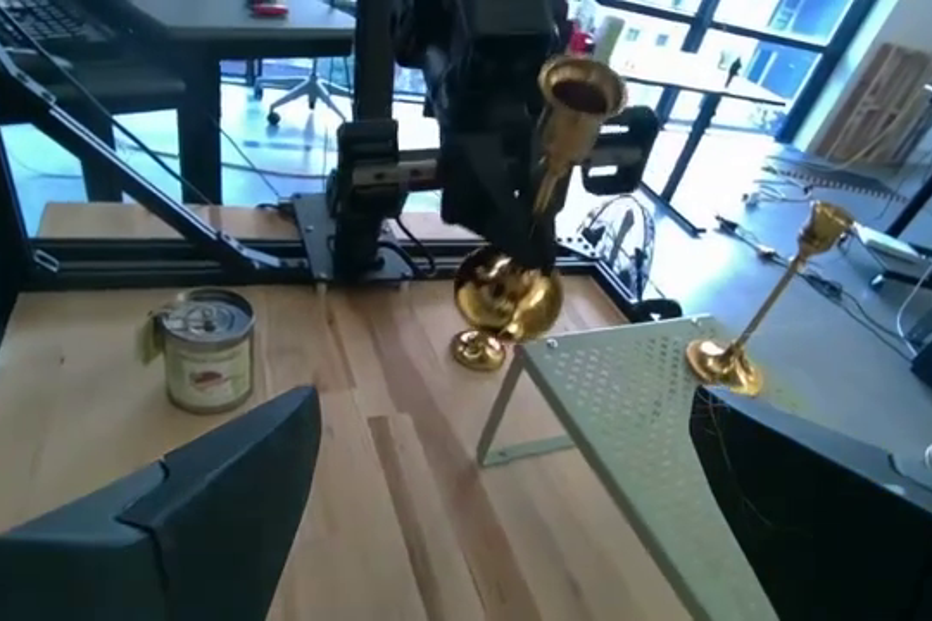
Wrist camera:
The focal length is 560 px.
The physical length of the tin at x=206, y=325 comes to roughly 4 inches.
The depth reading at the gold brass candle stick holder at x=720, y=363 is 18 inches.
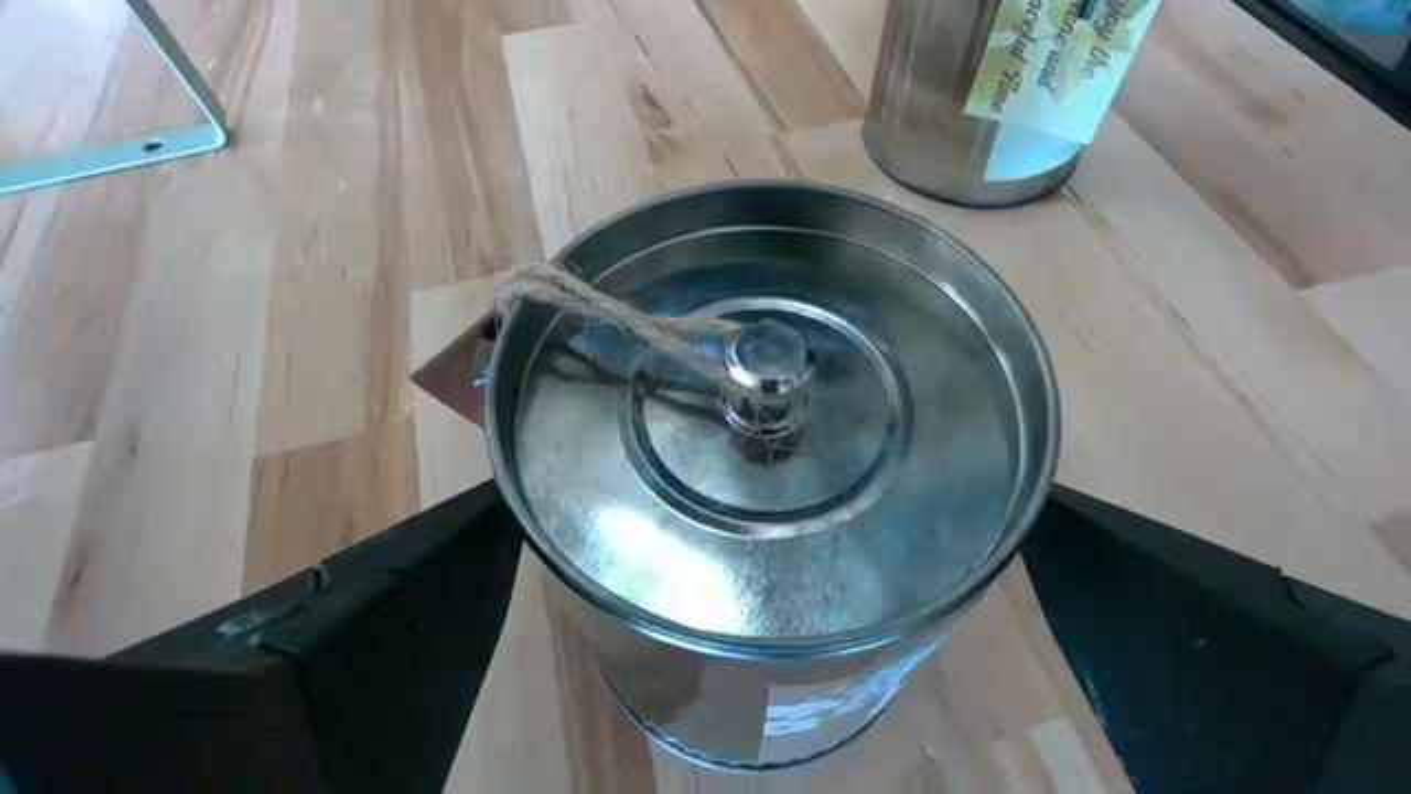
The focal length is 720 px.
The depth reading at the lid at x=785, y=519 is 4 inches.
